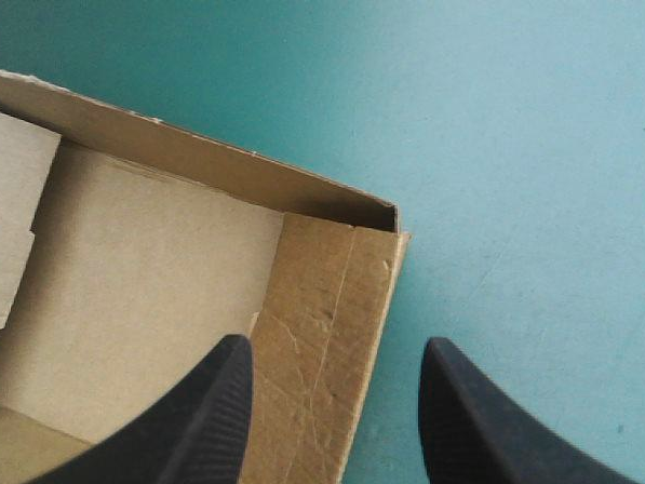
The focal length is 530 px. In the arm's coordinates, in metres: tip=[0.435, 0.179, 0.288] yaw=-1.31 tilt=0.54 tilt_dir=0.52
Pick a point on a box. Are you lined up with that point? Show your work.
Box: pixel (180, 240)
Spot straight below the gripper: (363, 353)
Error right in the image ≈ -0.125 m
Error up in the image ≈ 0.059 m
Image right, in the arm's axes = (cos(yaw), sin(yaw)) = (cos(-1.31), sin(-1.31)) = (0.258, -0.966)
Image up, in the arm's axes = (-sin(yaw), cos(yaw)) = (0.966, 0.258)
Move = error right * image right + error up * image up = -0.125 * (0.258, -0.966) + 0.059 * (0.966, 0.258) = (0.025, 0.136) m
New position = tip + move = (0.435, 0.179) + (0.025, 0.136) = (0.460, 0.315) m
Length of the move = sqrt(0.025^2 + 0.136^2) = 0.138 m
Lined up (within 0.02 m)? 0.138 >= 0.02, so no
